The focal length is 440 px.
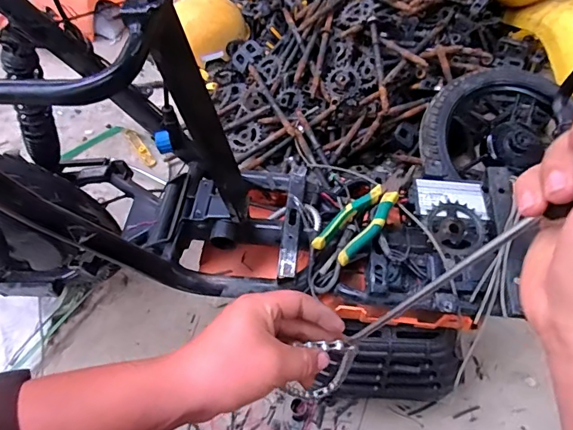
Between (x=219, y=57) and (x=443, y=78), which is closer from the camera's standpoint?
(x=443, y=78)

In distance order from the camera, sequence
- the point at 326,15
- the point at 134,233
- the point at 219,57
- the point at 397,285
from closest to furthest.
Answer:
1. the point at 397,285
2. the point at 134,233
3. the point at 326,15
4. the point at 219,57

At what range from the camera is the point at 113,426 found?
0.271m

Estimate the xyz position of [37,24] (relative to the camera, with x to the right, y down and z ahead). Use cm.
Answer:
(-28.7, -22.0, 50.2)

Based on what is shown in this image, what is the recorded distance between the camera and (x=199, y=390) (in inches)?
11.65

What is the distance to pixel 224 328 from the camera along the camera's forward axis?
1.063 ft

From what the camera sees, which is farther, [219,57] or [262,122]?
[219,57]

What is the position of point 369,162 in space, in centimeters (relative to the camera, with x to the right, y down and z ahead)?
(19.9, -12.6, 104.8)

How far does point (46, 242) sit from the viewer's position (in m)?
0.718

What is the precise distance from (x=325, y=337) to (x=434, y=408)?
51.3cm

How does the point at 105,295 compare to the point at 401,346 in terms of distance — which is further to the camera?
the point at 105,295

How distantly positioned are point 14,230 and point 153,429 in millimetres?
517

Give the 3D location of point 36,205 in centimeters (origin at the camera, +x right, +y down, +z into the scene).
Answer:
(-26.0, -1.0, 45.2)

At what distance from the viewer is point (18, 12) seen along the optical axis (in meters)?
0.488

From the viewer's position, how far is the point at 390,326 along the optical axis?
0.621m

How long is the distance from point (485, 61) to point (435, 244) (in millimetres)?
752

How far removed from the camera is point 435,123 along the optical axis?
0.927 m

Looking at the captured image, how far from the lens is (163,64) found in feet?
1.266

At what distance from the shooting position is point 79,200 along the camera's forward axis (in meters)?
0.652

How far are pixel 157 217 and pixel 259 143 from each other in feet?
1.515

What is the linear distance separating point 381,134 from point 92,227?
75.7 cm

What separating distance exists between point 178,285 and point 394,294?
287 mm

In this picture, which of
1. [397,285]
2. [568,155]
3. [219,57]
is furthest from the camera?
[219,57]
